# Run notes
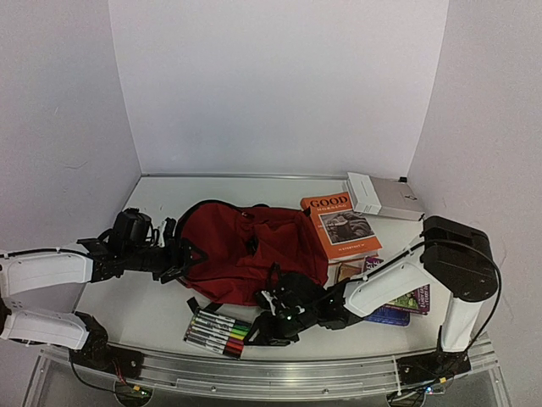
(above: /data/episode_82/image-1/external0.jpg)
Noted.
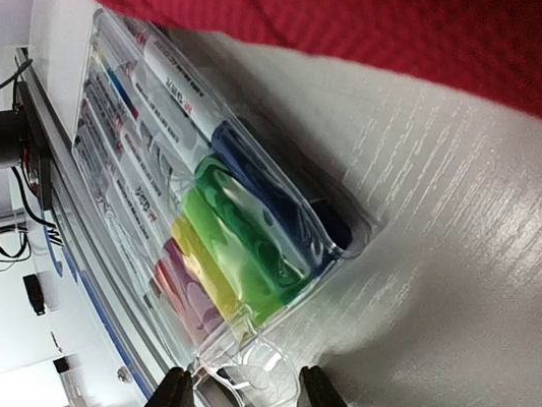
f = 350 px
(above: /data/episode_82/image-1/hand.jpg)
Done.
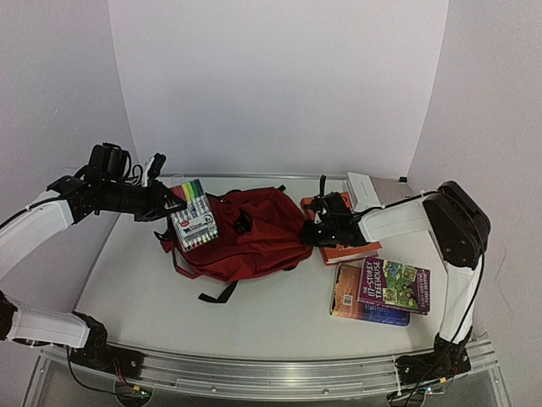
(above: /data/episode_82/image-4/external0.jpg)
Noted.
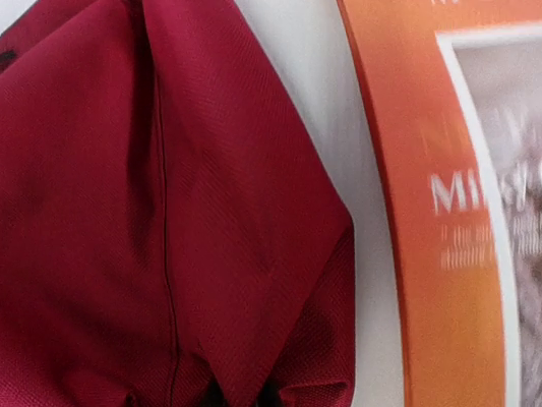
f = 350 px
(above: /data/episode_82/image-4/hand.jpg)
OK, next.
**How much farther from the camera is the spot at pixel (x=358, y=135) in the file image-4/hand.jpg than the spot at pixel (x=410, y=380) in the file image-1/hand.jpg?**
6.6 centimeters.

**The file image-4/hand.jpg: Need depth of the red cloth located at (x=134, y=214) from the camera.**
~14.7 centimeters.

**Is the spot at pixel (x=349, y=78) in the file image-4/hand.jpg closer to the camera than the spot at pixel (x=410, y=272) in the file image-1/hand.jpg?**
No.

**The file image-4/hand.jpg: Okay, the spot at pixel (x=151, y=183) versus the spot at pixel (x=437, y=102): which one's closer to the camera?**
The spot at pixel (x=437, y=102).

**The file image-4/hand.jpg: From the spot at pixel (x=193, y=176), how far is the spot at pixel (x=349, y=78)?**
~7.9 centimeters.

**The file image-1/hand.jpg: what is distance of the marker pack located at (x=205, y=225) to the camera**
~9.4 centimeters.

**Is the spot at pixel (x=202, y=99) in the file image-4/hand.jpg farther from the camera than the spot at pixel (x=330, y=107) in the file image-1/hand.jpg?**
Yes.

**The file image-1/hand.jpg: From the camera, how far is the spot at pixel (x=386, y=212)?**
~7.1 centimeters.

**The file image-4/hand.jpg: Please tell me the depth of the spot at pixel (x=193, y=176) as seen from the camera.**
~13.3 centimeters.

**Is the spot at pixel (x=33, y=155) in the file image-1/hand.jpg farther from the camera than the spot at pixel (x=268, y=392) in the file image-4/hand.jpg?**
Yes.

